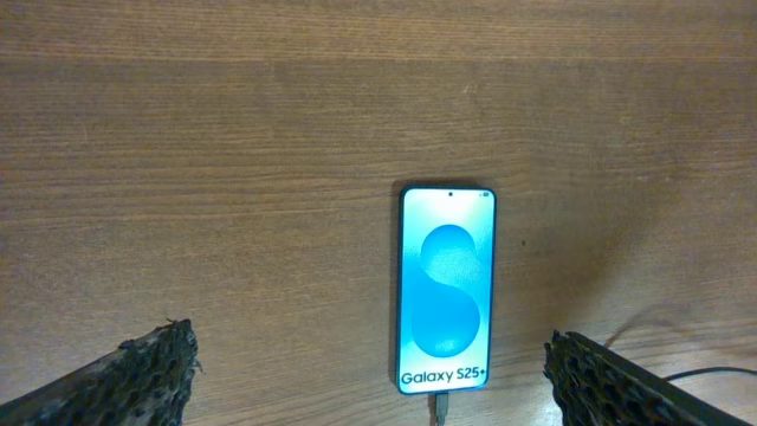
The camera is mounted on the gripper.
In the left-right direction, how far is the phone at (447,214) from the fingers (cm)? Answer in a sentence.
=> The horizontal offset in the image from the tool tip to the phone at (447,214) is 5.1 centimetres to the right.
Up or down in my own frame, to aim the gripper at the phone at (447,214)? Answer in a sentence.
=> In the end effector's frame, pointing straight at the phone at (447,214) requires the gripper to move down.
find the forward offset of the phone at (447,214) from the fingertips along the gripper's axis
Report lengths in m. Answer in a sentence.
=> Moving straight along its axis, the tool tip reaches the level of the phone at (447,214) after 0.188 metres.
